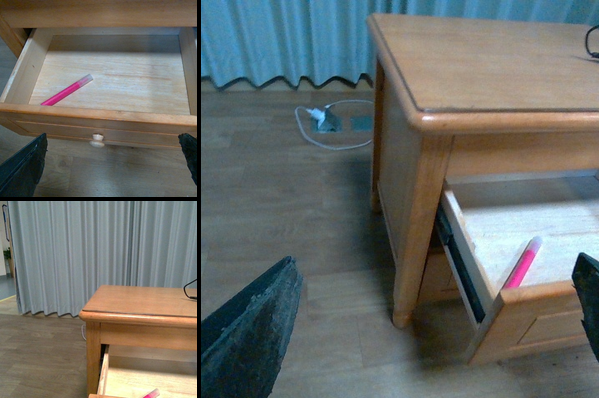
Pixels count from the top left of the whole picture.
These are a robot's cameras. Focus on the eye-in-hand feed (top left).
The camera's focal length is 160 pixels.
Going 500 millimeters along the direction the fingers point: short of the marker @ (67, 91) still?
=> no
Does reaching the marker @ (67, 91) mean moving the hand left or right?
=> left
